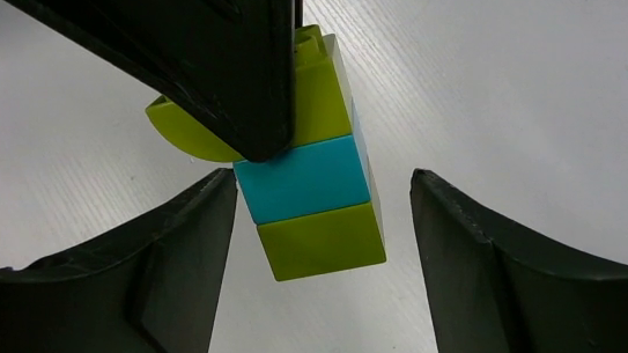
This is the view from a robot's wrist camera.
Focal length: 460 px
Centering the tool tip on the lime green brick at column 331, row 241 calls for a sideways translation of 0.3 centimetres right.
